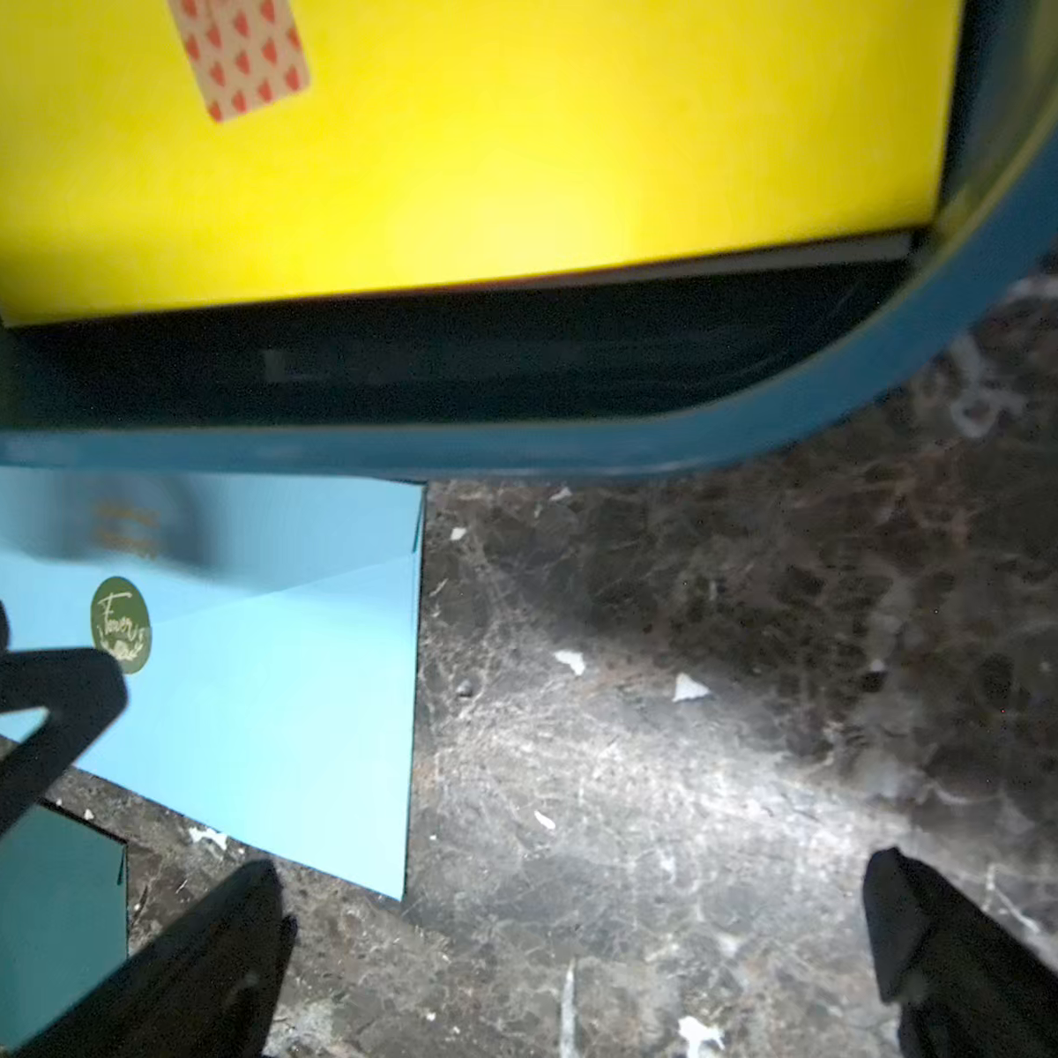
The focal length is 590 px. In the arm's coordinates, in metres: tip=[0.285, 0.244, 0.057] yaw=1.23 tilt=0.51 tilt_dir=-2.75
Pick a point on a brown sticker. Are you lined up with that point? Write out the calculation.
Brown sticker: at (240, 38)
Going straight down, the gripper lands at: (648, 758)
Offset right in the picture: about -0.059 m
Offset up in the picture: about 0.127 m
Picture right, in the arm's axes = (cos(yaw), sin(yaw)) = (cos(1.23), sin(1.23)) = (0.334, 0.942)
Picture up, in the arm's axes = (-sin(yaw), cos(yaw)) = (-0.942, 0.334)
Move = offset right * picture right + offset up * picture up = -0.059 * (0.334, 0.942) + 0.127 * (-0.942, 0.334) = (-0.139, -0.013) m
Target = tip + move = (0.285, 0.244) + (-0.139, -0.013) = (0.146, 0.231) m
Length of the move = sqrt((-0.139)^2 + (-0.013)^2) = 0.140 m
Lined up (within 0.02 m)? 0.140 >= 0.02, so no
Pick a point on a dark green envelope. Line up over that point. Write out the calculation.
Dark green envelope: at (28, 945)
Going straight down, the gripper lands at: (648, 758)
Offset right in the picture: about -0.245 m
Offset up in the picture: about -0.111 m
Picture right, in the arm's axes = (cos(yaw), sin(yaw)) = (cos(1.23), sin(1.23)) = (0.334, 0.942)
Picture up, in the arm's axes = (-sin(yaw), cos(yaw)) = (-0.942, 0.334)
Move = offset right * picture right + offset up * picture up = -0.245 * (0.334, 0.942) + (-0.111) * (-0.942, 0.334) = (0.023, -0.268) m
Target = tip + move = (0.285, 0.244) + (0.023, -0.268) = (0.308, -0.024) m
Length of the move = sqrt(0.023^2 + (-0.268)^2) = 0.269 m
Lined up before moving (within 0.02 m)? 0.269 >= 0.02, so no
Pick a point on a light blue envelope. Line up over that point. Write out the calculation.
Light blue envelope: at (263, 733)
Going straight down, the gripper lands at: (648, 758)
Offset right in the picture: about -0.118 m
Offset up in the picture: about -0.012 m (measured parallel to the ground, though from here the point appears above the landing spot)
Picture right, in the arm's axes = (cos(yaw), sin(yaw)) = (cos(1.23), sin(1.23)) = (0.334, 0.942)
Picture up, in the arm's axes = (-sin(yaw), cos(yaw)) = (-0.942, 0.334)
Move = offset right * picture right + offset up * picture up = -0.118 * (0.334, 0.942) + (-0.012) * (-0.942, 0.334) = (-0.028, -0.115) m
Target = tip + move = (0.285, 0.244) + (-0.028, -0.115) = (0.257, 0.129) m
Length of the move = sqrt((-0.028)^2 + (-0.115)^2) = 0.118 m
Lined up before moving (within 0.02 m)? 0.118 >= 0.02, so no
